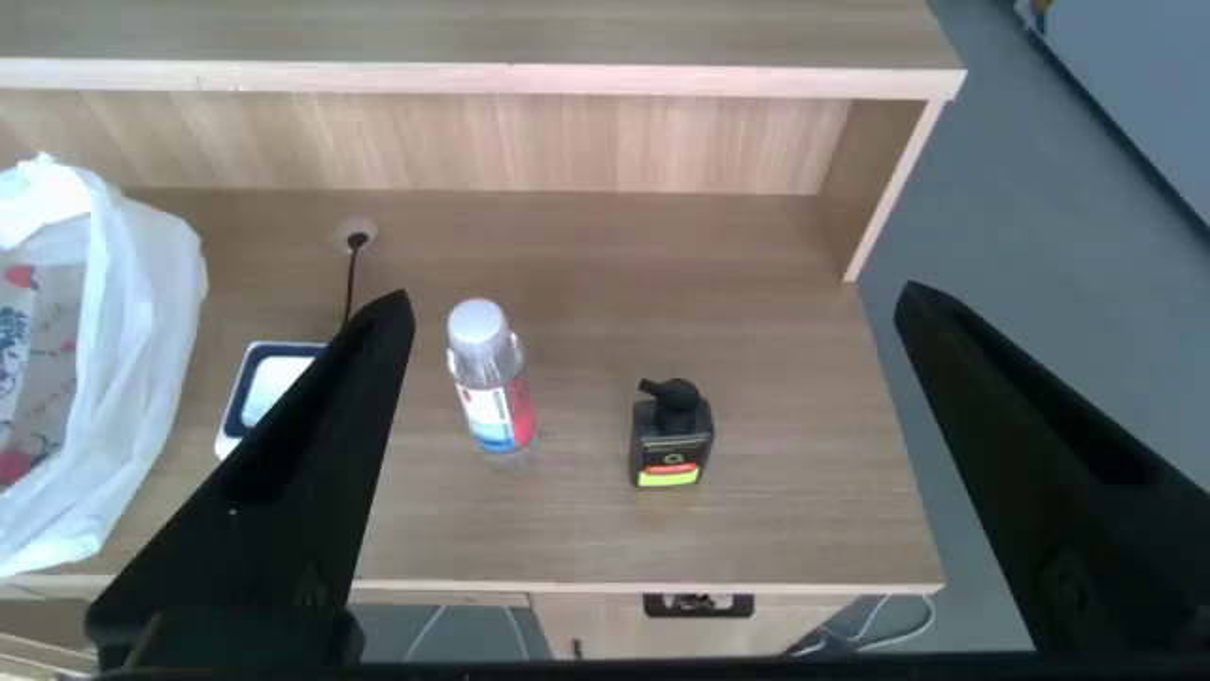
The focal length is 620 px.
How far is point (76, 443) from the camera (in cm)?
47.2
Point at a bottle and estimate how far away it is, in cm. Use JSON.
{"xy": [484, 356], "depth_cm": 42.2}
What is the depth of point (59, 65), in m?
0.476
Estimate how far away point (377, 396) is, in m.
0.102
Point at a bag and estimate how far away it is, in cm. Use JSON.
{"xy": [103, 267], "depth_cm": 49.7}
